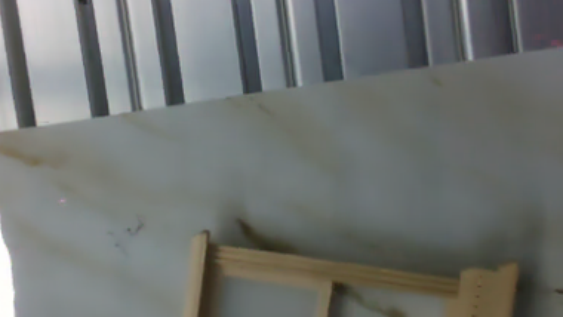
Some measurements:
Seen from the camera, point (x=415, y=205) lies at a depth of 13.2 inches.
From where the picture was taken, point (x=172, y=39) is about 13.4 inches away.
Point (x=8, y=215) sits 13.7 inches from the camera.
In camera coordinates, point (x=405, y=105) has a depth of 13.1 inches.
